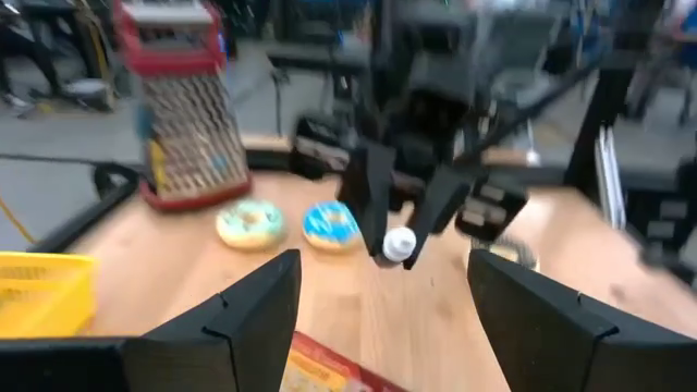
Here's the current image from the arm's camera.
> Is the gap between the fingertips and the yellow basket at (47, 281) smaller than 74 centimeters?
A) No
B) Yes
B) Yes
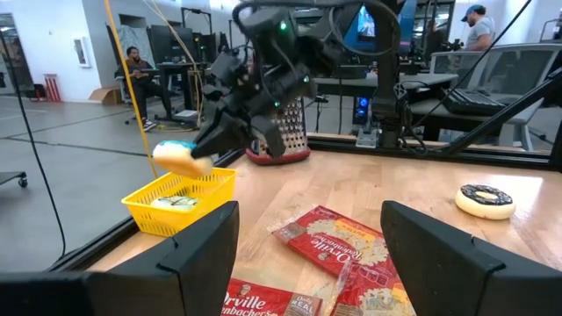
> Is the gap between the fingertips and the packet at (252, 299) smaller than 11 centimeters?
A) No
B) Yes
A) No
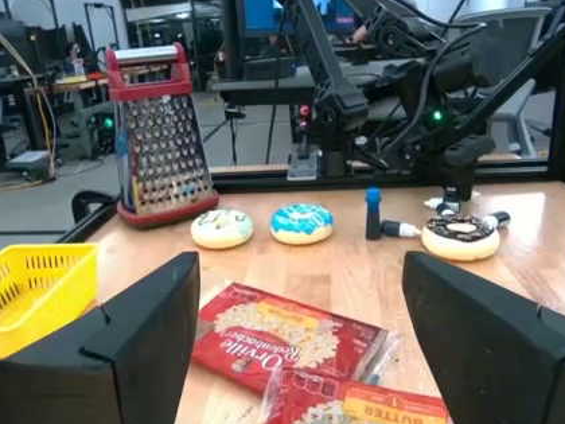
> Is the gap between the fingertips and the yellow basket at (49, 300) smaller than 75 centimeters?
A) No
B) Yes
B) Yes
